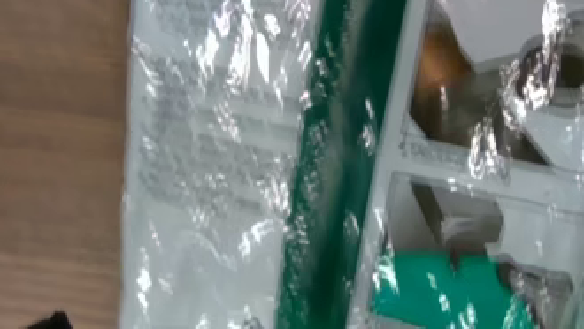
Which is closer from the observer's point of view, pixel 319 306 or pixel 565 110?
pixel 565 110

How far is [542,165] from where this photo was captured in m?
0.125

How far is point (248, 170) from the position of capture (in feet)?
0.492

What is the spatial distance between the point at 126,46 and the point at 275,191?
60 mm

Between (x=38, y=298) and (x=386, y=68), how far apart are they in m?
0.137

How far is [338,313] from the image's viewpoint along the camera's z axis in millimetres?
151

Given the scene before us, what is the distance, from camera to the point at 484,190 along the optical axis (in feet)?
0.428

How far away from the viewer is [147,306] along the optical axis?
0.173 m

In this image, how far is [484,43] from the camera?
0.402ft

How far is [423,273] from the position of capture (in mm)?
140

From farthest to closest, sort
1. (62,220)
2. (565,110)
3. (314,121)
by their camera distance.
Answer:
(62,220)
(314,121)
(565,110)

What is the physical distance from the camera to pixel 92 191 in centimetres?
18.0

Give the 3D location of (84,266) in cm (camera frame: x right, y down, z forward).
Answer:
(-6.4, 3.2, 18.9)

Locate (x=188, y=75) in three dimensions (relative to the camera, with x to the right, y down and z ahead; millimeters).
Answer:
(-26, -23, 149)

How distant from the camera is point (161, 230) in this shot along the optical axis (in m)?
0.164

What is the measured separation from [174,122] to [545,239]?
9.7cm

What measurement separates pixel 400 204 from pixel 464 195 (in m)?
0.015

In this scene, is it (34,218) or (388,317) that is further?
(34,218)

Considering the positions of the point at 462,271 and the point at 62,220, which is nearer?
the point at 462,271

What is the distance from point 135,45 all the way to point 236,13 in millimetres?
30

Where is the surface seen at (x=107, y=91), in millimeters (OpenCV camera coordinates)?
(-52, -21, 170)

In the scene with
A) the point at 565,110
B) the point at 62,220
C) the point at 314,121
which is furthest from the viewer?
the point at 62,220

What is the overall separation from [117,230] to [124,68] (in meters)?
0.051
